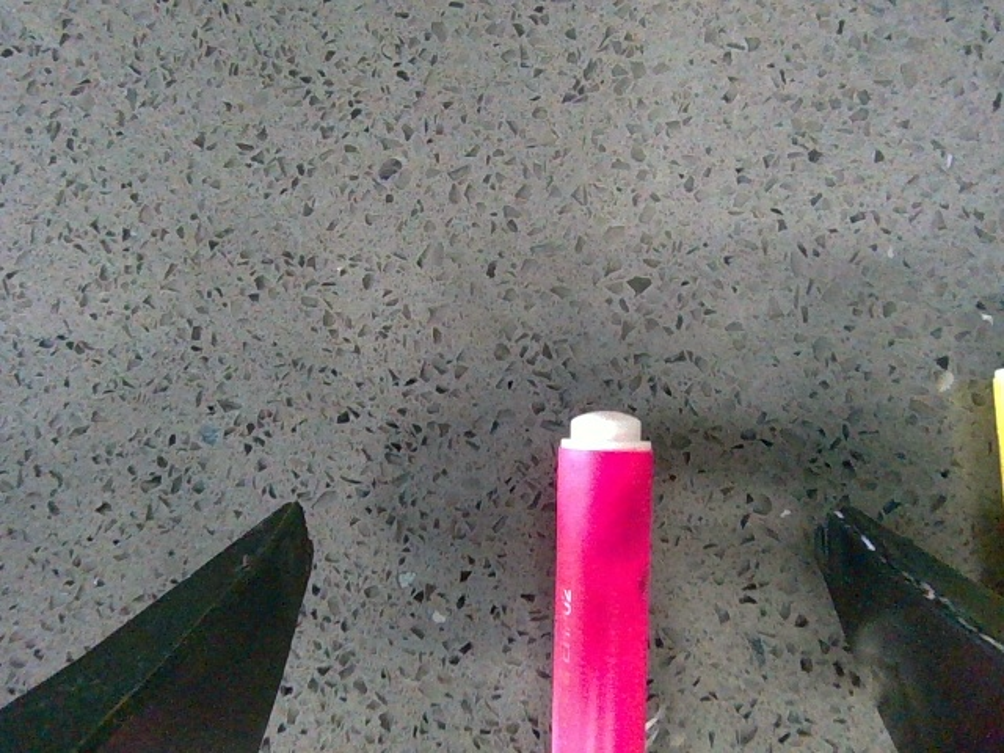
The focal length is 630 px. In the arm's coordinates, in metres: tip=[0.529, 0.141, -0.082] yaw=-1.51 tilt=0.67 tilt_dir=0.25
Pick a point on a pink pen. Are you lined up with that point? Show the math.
Pink pen: at (604, 629)
Going straight down, the gripper lands at: (551, 524)
Gap right in the picture ≈ 0.009 m
Gap up in the picture ≈ -0.016 m
Picture right, in the arm's axes = (cos(yaw), sin(yaw)) = (cos(-1.51), sin(-1.51)) = (0.061, -0.998)
Picture up, in the arm's axes = (-sin(yaw), cos(yaw)) = (0.998, 0.061)
Move = gap right * picture right + gap up * picture up = 0.009 * (0.061, -0.998) + (-0.016) * (0.998, 0.061) = (-0.015, -0.010) m
New position = tip + move = (0.529, 0.141) + (-0.015, -0.010) = (0.514, 0.131) m
Distance to move = sqrt((-0.015)^2 + (-0.010)^2) = 0.018 m
Lined up (within 0.02 m)? 0.018 < 0.02, so yes
